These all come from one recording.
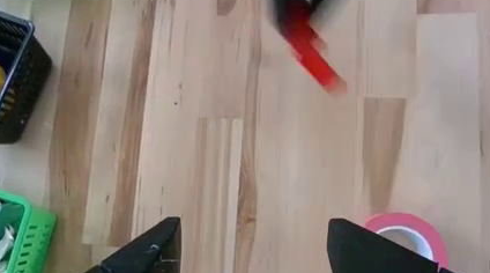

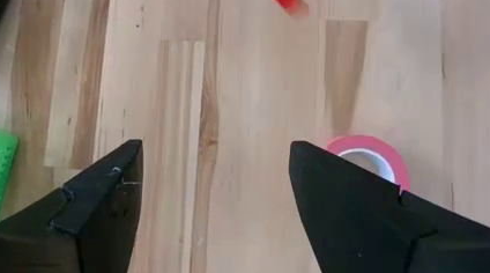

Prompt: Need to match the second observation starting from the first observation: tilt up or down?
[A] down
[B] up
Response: A

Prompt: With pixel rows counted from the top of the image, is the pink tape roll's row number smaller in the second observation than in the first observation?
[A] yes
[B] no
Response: A

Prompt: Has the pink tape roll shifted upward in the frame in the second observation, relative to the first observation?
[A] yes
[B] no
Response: A

